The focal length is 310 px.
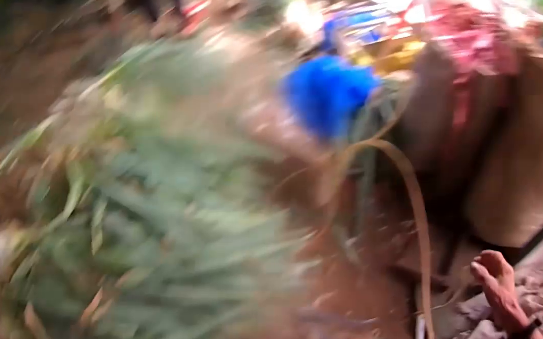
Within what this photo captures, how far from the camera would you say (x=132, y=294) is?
54.4 centimetres

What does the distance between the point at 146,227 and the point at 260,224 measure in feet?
0.858

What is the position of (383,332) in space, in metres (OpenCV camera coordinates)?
(0.338, 0.512, 0.822)

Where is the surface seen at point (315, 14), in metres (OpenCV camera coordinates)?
(0.309, -1.072, 1.972)

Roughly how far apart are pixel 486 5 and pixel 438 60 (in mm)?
347

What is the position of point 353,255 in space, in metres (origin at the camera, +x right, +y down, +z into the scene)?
(0.284, 0.306, 1.038)

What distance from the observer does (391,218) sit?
108.8 centimetres

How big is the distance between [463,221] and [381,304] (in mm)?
372

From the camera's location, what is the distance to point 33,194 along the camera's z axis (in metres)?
0.749

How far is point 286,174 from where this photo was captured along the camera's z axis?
1022 millimetres

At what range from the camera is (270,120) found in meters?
1.148

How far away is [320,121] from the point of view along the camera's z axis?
1.026 m

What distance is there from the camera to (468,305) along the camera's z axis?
74.7cm

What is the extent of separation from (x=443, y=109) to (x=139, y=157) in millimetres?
917

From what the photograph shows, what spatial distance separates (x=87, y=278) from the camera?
1.761 feet

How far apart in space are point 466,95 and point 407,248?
1.845 feet

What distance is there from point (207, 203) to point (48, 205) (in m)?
0.495

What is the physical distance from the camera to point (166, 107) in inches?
49.46
